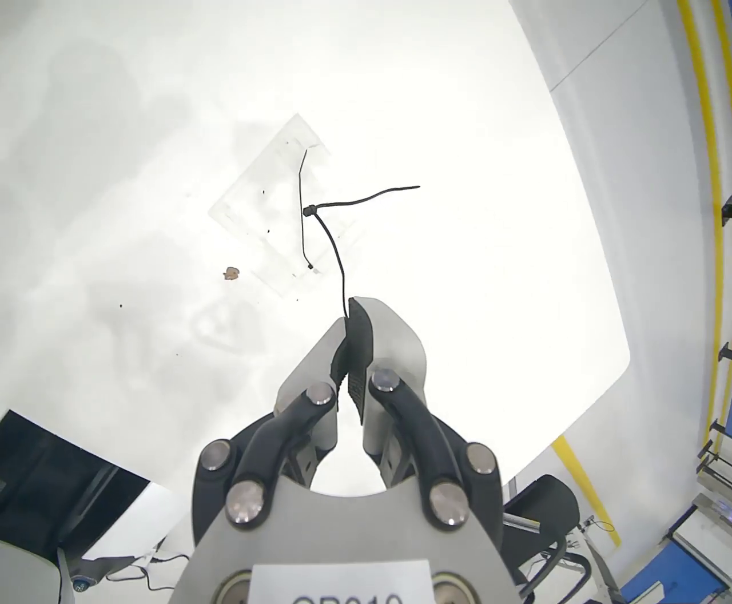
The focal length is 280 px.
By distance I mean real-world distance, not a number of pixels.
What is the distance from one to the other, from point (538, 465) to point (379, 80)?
203.8cm

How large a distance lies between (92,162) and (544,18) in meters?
1.383

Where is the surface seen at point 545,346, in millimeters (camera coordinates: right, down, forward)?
(266, 79, 397)

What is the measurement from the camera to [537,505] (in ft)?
2.560

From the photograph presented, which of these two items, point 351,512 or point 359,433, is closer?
point 351,512

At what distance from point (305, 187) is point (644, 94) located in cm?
174.0

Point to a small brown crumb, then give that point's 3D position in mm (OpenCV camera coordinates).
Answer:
(231,273), at (-120, -17, 249)

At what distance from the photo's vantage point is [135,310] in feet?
0.768

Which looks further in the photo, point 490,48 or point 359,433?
point 359,433

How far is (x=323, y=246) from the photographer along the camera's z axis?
0.871 ft

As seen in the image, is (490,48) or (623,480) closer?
(490,48)

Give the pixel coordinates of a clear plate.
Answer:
[257,188]

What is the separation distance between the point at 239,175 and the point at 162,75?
0.087 metres

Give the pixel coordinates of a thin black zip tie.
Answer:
(335, 251)

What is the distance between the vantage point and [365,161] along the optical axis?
25.2 cm

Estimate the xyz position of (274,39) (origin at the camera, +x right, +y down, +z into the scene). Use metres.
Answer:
(-0.070, -0.196, 0.203)

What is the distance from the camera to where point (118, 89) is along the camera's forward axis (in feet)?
0.603

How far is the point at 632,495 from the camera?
7.420 ft

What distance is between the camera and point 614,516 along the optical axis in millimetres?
2178

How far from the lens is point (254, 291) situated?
0.260 metres
